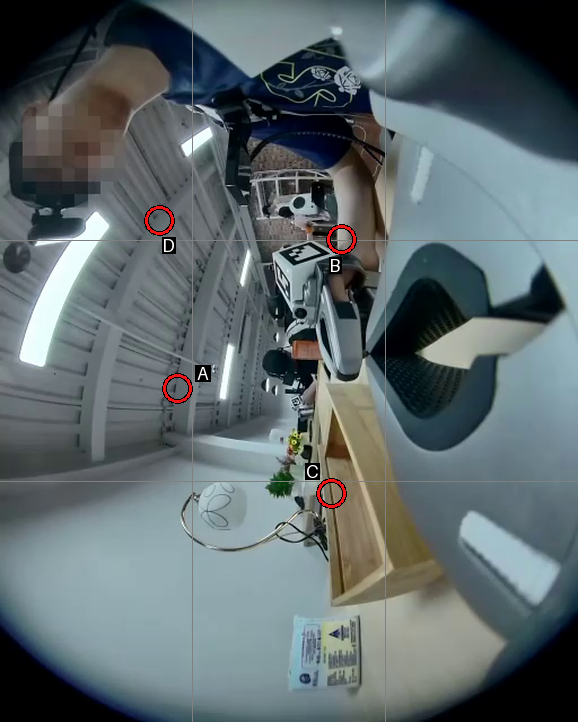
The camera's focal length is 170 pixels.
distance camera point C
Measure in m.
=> 0.24
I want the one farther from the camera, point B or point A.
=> point A
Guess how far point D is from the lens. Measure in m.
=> 1.52
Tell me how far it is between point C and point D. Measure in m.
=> 2.95
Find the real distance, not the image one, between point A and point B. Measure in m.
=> 3.05
